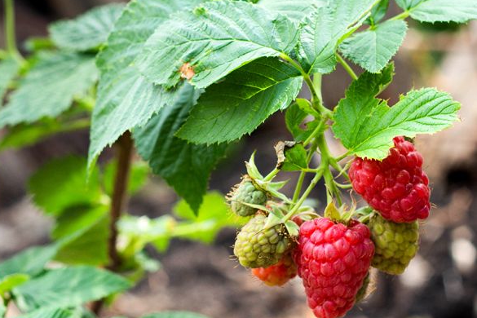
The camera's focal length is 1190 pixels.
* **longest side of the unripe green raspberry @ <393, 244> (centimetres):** 1.6
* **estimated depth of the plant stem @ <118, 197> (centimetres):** 42.5
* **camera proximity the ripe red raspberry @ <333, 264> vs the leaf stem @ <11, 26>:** ripe red raspberry
